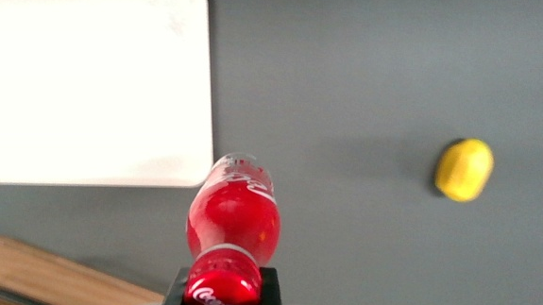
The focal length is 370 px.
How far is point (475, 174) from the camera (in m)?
0.45
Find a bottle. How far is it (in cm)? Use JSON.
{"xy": [233, 224], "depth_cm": 17.3}
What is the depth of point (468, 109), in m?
0.47
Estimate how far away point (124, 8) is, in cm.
43.8
